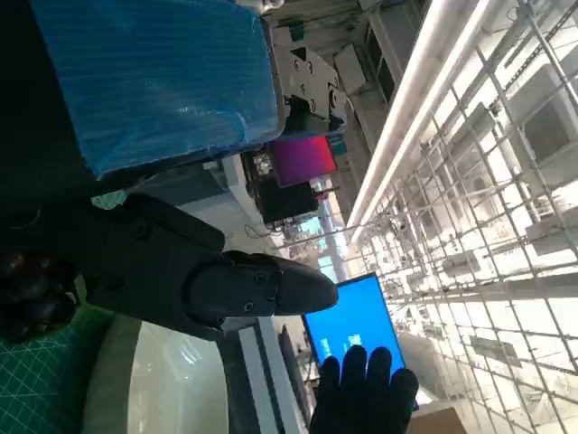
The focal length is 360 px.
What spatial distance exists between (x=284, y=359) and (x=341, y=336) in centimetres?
26.6

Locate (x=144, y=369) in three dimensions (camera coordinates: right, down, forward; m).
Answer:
(-0.163, 0.171, 0.402)

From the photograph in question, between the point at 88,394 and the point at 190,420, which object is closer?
the point at 88,394

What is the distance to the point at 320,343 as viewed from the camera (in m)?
1.50

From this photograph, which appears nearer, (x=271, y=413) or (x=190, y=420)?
(x=190, y=420)

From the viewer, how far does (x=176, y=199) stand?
1.98m

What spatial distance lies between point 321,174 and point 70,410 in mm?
2058

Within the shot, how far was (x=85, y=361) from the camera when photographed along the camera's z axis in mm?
308

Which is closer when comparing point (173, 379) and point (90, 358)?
point (90, 358)

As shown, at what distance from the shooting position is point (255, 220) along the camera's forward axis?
7.300 ft

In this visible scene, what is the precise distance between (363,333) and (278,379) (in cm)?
40.3

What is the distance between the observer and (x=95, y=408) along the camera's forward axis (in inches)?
10.12

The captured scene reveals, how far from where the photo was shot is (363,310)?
4.966ft

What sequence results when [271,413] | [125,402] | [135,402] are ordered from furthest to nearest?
[271,413] → [135,402] → [125,402]

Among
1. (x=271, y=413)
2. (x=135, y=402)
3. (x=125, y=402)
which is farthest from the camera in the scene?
(x=271, y=413)

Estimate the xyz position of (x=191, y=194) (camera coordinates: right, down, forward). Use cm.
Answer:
(-54.1, -13.6, 198.1)

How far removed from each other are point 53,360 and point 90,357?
0.05 meters

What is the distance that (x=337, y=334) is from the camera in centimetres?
150.4

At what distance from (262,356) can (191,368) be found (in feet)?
3.18

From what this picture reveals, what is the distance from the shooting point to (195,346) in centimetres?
48.1

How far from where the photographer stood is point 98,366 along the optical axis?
289 mm

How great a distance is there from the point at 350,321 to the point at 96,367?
1.33 metres

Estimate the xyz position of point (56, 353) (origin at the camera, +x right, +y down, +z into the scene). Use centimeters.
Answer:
(-18.2, 10.5, 27.6)
